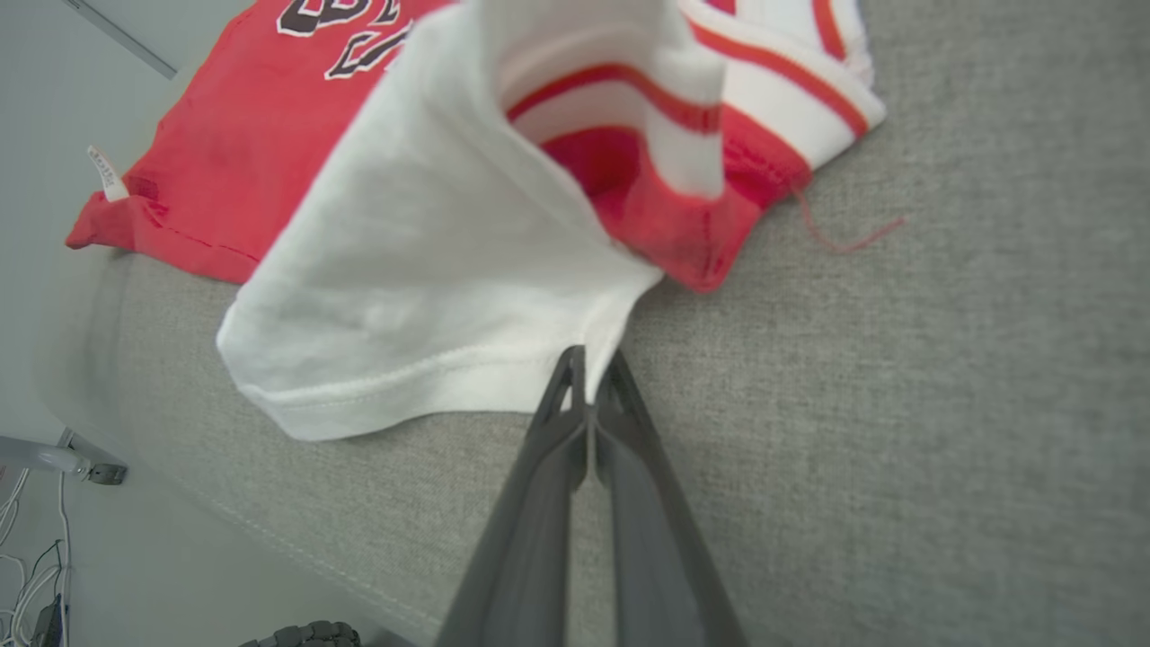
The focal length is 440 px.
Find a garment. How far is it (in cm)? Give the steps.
Position in the image: (580, 136)
Endpoints: (388, 74), (628, 311)
Apparent span = √((628 − 388)² + (311 − 74)²) = 337 px
True span ≈ 6.1 cm
Distance = focal length × true span / apparent span = 440 × 6.1 / 337 = 8.0 cm
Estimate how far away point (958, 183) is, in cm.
7.5
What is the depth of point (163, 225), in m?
0.221
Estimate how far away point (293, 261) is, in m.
0.092
